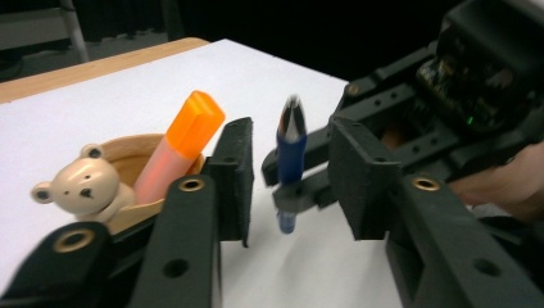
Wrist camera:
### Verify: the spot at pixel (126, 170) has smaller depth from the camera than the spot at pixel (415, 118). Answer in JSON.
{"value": false}

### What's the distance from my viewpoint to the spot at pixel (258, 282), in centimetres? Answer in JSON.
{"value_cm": 20}

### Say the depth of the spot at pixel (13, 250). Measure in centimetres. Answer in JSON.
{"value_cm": 20}

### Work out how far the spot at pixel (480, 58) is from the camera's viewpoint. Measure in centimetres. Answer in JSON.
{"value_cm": 12}

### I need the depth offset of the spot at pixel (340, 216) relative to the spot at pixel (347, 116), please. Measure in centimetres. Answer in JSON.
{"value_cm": 11}

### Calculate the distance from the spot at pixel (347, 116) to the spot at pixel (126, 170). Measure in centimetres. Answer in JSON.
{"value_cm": 16}

